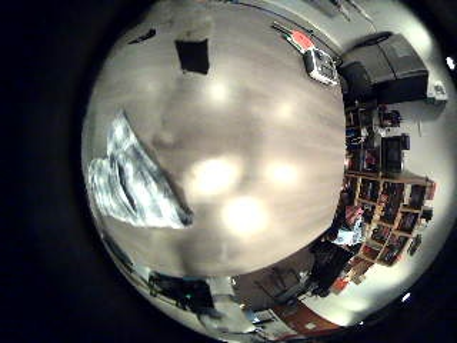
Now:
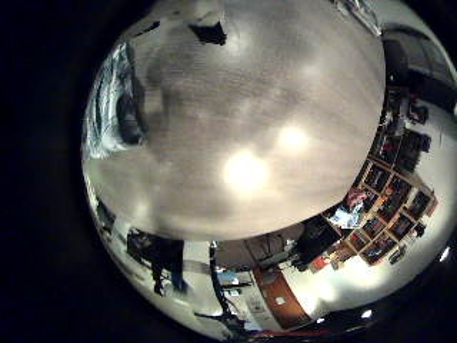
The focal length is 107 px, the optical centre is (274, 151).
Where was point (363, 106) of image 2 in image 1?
[325, 159]
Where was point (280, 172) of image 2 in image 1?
[275, 221]
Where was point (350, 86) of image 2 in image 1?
[311, 153]
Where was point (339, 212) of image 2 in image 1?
[341, 233]
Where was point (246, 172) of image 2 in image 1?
[255, 226]
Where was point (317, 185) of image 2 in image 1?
[303, 221]
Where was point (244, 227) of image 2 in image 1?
[259, 261]
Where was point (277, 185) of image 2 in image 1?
[275, 228]
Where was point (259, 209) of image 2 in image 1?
[266, 246]
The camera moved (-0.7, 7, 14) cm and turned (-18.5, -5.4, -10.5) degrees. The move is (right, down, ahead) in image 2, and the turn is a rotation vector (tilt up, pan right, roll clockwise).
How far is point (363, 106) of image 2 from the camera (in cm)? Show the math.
Match in image 1: (325, 159)
Lens distortion: too large to triangulate
Depth ≈ 22.4 cm
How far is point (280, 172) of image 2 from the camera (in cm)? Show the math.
Match in image 1: (275, 221)
Lens distortion: too large to triangulate
Depth ≈ 19.5 cm
